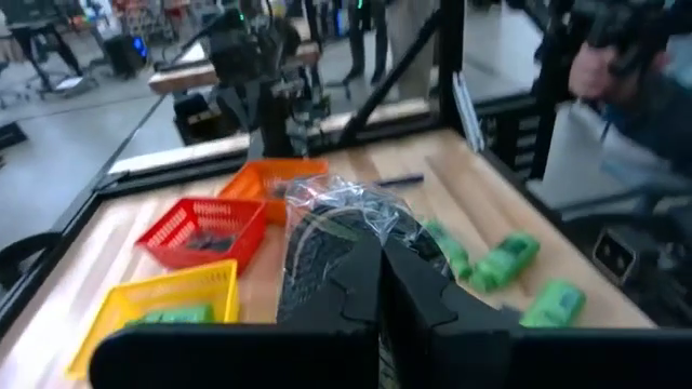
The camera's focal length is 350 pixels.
> What's the minimum gripper opening that fits around the green mini bottle at [510, 257]? Round it.
approximately 0.04 metres
> Estimate how far from the lens the green mini bottle at [510, 257] is. Round it.
approximately 0.46 metres
> What's the as-the-crow-flies distance from the green mini bottle at [510, 257] to the yellow basket at [198, 285]? Round it.
approximately 0.43 metres
> Please tell me the depth of the yellow basket as seen from the camera. Round it.
approximately 0.49 metres
